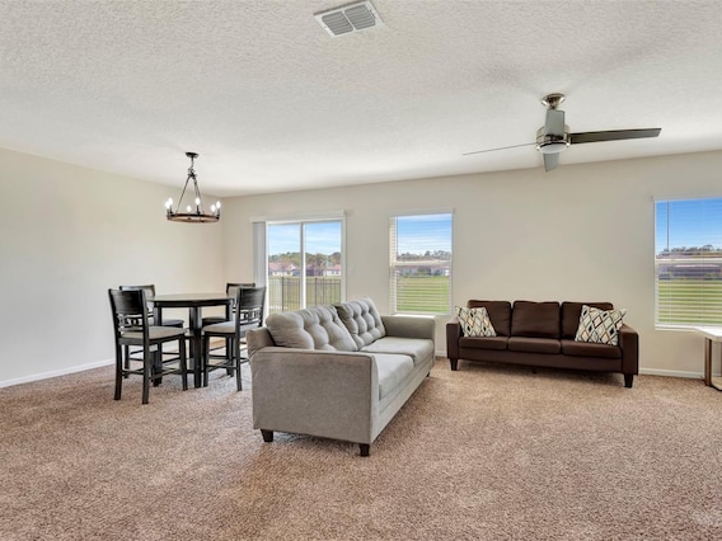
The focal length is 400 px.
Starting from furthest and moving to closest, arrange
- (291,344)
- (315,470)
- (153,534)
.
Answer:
1. (291,344)
2. (315,470)
3. (153,534)

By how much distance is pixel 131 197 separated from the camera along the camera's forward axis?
561 cm

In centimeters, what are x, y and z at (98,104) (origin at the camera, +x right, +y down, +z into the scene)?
(-203, -129, 319)

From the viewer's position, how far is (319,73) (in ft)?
8.69

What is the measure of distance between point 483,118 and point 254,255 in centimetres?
455

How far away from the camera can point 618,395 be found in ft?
12.1

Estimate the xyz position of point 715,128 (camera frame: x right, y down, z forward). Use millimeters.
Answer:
(3265, -1307, 3537)

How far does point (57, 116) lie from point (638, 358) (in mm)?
5987

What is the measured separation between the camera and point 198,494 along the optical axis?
220cm

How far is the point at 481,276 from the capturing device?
209 inches

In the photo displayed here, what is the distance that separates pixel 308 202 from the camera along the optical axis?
644 centimetres

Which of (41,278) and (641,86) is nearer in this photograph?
(641,86)

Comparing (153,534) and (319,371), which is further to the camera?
(319,371)

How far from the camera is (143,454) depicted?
270 centimetres

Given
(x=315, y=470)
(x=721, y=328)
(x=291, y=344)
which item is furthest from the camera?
(x=721, y=328)

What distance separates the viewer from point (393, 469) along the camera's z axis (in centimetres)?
242

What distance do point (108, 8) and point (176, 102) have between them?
1136 mm

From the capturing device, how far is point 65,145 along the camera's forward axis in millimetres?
4241

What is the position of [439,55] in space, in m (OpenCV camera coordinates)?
(0.47, -1.30, 2.39)

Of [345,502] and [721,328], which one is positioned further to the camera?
[721,328]

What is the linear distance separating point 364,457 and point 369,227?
3858 mm

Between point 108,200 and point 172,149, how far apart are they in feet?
5.50

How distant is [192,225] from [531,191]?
5047 millimetres
